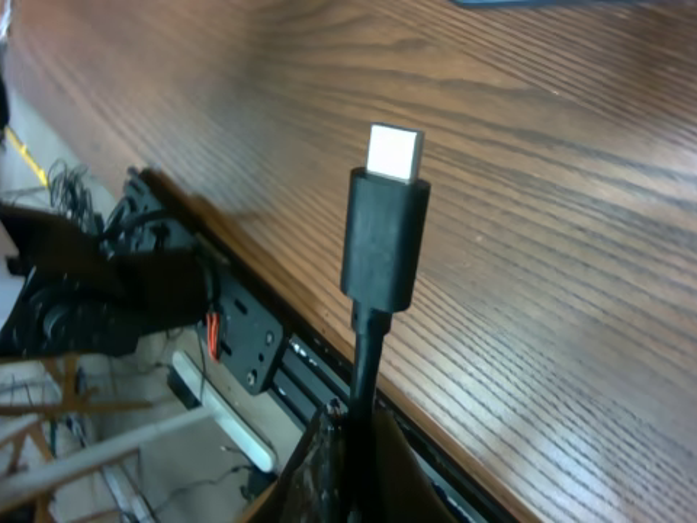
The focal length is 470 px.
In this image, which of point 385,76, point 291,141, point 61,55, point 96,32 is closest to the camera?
point 385,76

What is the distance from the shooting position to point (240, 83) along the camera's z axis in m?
0.376

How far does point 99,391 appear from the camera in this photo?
2.603 meters

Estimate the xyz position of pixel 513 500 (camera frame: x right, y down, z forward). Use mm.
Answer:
(94, 136, 264)

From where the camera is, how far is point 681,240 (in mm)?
203

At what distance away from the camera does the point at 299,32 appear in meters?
0.332

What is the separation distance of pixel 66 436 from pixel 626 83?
3.439 m

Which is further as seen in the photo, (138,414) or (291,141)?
(138,414)

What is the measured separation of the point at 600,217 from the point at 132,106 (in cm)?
44.9

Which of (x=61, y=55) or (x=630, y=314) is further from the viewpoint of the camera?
(x=61, y=55)

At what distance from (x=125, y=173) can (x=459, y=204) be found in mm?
385

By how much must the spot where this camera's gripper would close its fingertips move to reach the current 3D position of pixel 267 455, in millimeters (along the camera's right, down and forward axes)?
(-297, 677, 1645)

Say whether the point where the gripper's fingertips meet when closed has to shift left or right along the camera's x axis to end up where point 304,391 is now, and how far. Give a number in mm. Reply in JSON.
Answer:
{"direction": "left", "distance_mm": 34}

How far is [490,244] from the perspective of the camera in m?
0.259

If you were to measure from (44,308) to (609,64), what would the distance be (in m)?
0.315

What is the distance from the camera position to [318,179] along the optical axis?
33.4 centimetres

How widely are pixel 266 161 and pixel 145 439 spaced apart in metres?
1.988

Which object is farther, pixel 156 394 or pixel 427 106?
pixel 156 394

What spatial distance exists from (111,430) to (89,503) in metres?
0.607

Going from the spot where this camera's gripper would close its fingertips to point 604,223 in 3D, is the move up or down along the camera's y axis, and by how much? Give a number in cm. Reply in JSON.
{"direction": "up", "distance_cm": 5.3}

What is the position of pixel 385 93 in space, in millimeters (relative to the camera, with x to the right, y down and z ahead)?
(23, -105, 292)

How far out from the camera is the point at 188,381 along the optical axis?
207.5cm

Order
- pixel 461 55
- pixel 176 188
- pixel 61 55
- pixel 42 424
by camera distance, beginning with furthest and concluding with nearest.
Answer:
1. pixel 42 424
2. pixel 61 55
3. pixel 176 188
4. pixel 461 55

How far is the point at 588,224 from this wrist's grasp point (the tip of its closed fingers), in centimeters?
18.2

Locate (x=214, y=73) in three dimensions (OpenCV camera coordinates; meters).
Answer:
(-0.112, -0.157, 0.396)

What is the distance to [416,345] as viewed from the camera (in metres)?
0.295

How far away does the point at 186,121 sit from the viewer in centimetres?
42.6
